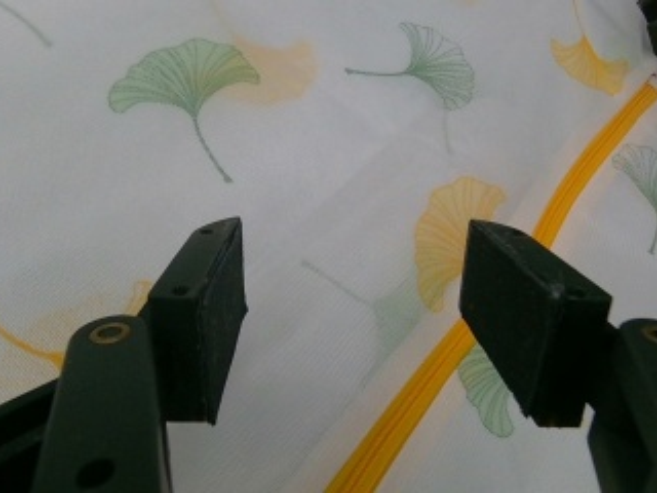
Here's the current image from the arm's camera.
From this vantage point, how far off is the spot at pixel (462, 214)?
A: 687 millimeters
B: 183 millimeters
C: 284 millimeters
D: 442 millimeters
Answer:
B
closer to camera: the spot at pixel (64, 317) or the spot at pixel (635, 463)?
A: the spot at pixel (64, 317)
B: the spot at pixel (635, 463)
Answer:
B
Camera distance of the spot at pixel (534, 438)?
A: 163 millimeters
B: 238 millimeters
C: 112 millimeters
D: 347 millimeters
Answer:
A
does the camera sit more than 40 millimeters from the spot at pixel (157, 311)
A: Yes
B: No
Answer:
A
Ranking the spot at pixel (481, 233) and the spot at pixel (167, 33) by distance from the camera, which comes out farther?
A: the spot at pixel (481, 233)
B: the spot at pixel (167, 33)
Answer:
B
